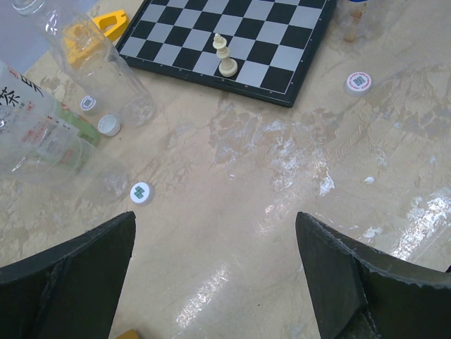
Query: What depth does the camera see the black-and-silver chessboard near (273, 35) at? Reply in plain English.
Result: Maybe 38.2 cm.
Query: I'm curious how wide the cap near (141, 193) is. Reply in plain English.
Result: About 3.1 cm.
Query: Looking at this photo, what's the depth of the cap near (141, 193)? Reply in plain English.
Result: Around 36.3 cm.
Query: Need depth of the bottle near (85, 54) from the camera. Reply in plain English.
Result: Depth: 28.9 cm.
